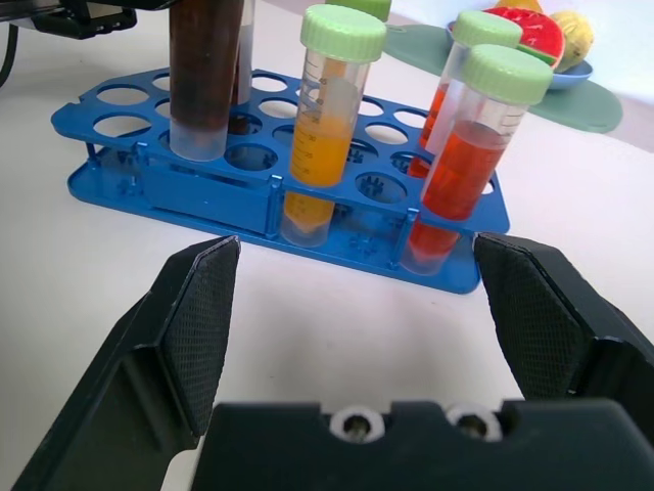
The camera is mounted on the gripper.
The spot at 370,277 and the spot at 595,16: which one is nearer to the camera?
=> spot at 370,277
The spot at 604,147 and the spot at 147,165: which one is nearer to the camera?
=> spot at 147,165
The spot at 131,186 and the spot at 474,183: which one is nearer to the camera?
=> spot at 474,183
What's the camera depth reading for the spot at 388,377? Answer in cm. Digits only.
=> 18.1
